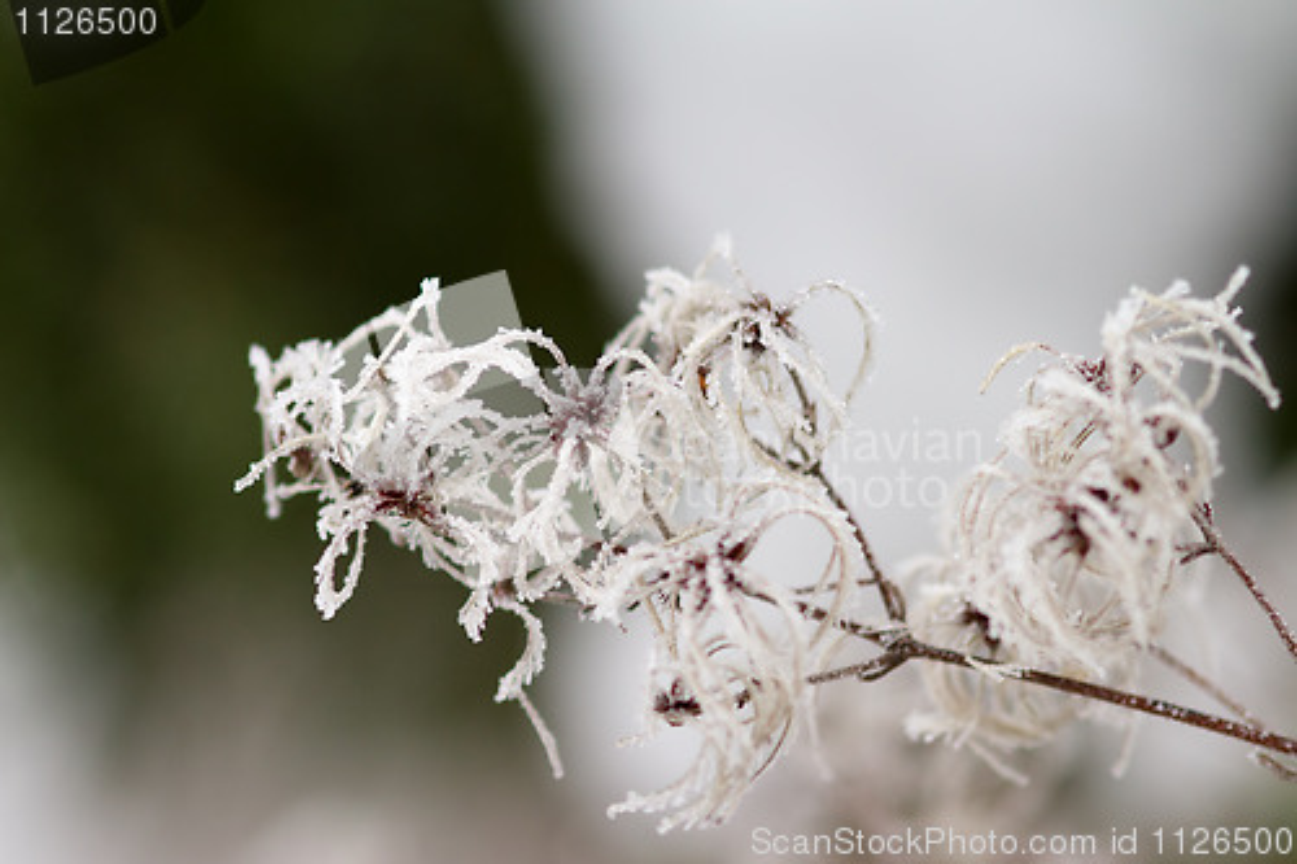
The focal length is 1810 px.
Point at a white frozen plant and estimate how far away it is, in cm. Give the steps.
Pixel: (1082, 515)
Edges: (958, 738), (1238, 271)
Apparent span = √((1238 - 958)² + (738 - 271)²) = 545 px
Physical span ≈ 8.0 cm
Distance = focal length × physical span / apparent span = 1810 × 8.0 / 545 = 26.6 cm
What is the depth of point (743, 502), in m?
0.273
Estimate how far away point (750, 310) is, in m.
0.292
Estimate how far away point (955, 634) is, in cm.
31.7
